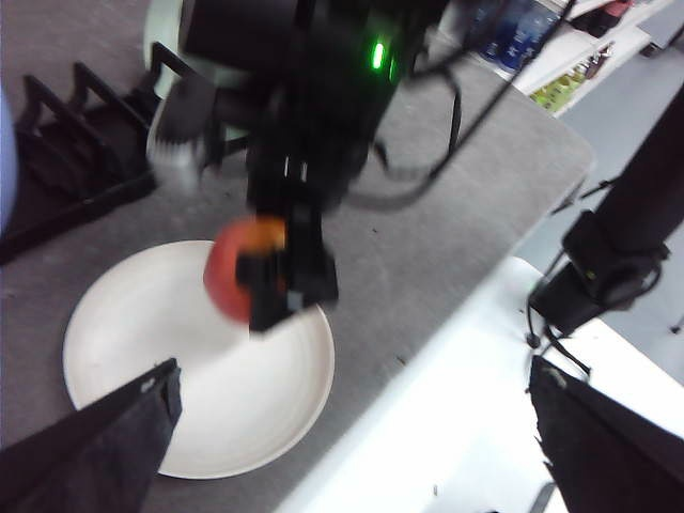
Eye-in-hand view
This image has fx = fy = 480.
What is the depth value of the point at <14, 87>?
0.508 meters
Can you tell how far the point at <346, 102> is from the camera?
0.263 meters
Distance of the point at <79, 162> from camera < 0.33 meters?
no
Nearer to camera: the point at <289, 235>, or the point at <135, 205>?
the point at <289, 235>
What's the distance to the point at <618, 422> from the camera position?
0.091 meters
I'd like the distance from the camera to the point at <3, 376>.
0.347 meters
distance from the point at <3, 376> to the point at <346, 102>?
0.311 meters
